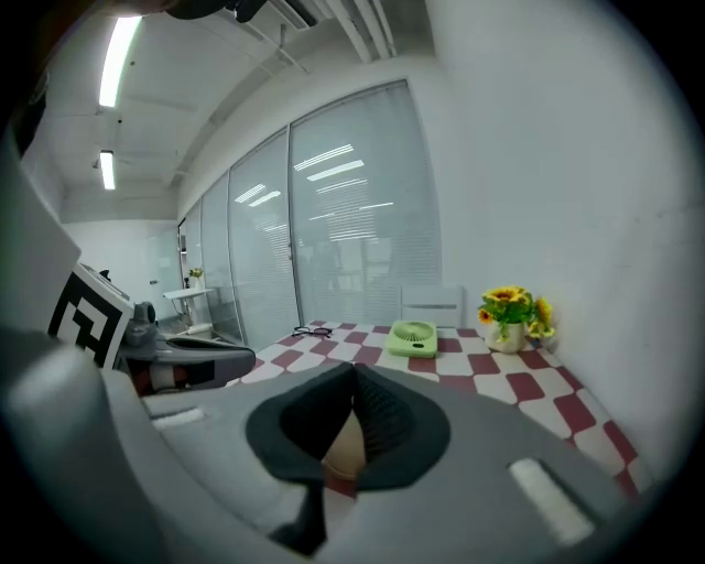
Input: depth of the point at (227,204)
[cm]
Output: 161.6 centimeters
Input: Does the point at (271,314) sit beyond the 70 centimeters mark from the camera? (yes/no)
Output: yes
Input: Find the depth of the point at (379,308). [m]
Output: 1.052 meters
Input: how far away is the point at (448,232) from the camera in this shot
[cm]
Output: 80.7 centimeters
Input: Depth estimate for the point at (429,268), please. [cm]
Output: 89.8 centimeters
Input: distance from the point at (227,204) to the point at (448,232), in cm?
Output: 230.7 centimeters
